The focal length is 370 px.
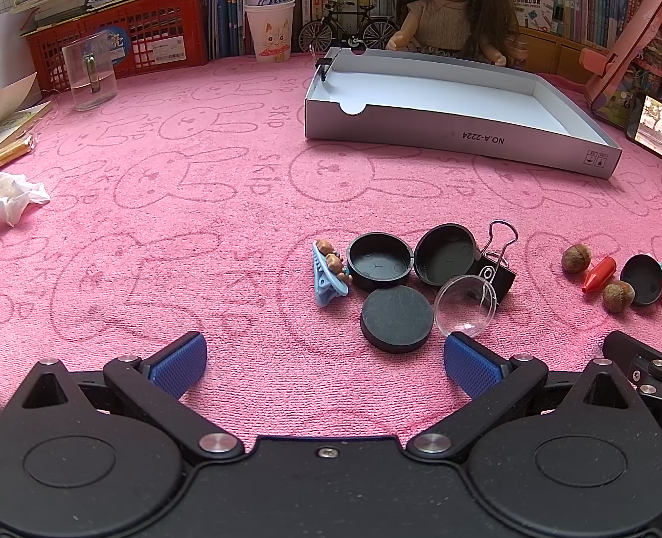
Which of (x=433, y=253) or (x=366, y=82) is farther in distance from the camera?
(x=366, y=82)

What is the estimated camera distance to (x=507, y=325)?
16.5cm

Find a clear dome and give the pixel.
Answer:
[466,305]

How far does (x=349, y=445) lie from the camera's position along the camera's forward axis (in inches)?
2.46

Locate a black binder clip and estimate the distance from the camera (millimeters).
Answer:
[499,264], 168 millimeters

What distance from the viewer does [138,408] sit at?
0.070 metres

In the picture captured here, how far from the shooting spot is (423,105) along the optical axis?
0.354 m

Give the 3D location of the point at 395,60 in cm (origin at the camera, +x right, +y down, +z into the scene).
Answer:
(8.6, -27.3, 42.2)

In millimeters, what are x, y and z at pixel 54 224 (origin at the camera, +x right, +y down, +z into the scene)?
(-207, -30, 214)

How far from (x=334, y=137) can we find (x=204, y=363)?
8.35 inches

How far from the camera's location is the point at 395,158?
270mm

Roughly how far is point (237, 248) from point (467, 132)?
201 mm

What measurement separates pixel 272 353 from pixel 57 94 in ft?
2.190

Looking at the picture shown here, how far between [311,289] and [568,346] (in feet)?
0.448

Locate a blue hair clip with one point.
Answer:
(328, 276)

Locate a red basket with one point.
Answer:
(134, 36)

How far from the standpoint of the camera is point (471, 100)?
38.0 centimetres

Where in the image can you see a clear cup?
(89, 78)

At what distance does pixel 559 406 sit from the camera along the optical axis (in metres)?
0.066

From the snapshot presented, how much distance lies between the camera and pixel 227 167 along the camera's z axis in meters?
0.260

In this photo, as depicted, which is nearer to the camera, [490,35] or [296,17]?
[490,35]

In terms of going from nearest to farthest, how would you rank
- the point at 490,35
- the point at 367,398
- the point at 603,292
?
the point at 367,398
the point at 603,292
the point at 490,35
